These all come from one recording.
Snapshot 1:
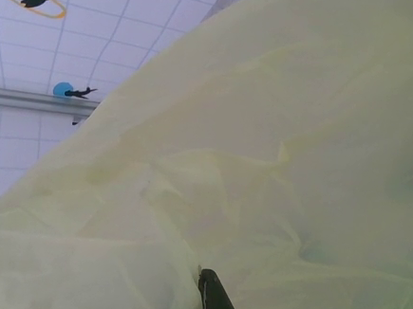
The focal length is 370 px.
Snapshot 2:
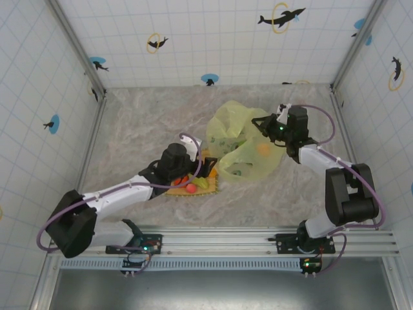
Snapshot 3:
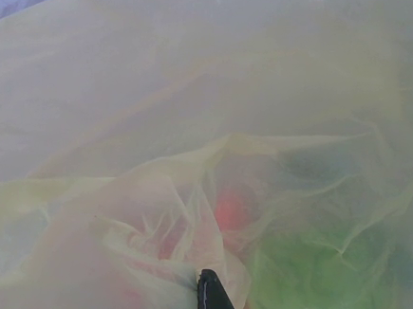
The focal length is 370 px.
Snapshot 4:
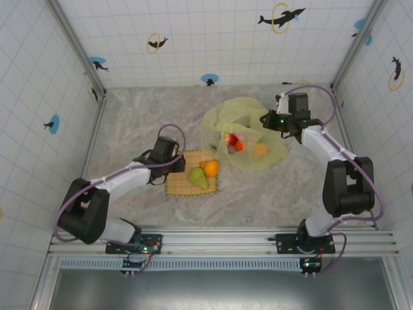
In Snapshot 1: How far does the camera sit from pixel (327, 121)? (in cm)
24.5 cm.
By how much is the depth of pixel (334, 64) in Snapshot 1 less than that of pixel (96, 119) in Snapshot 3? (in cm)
7.5 cm.
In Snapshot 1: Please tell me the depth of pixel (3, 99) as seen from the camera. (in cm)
76.3 cm.
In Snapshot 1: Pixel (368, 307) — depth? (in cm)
23.6 cm.
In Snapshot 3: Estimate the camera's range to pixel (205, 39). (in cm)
31.0 cm.
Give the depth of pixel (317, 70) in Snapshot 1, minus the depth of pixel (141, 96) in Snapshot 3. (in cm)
-7.2 cm.
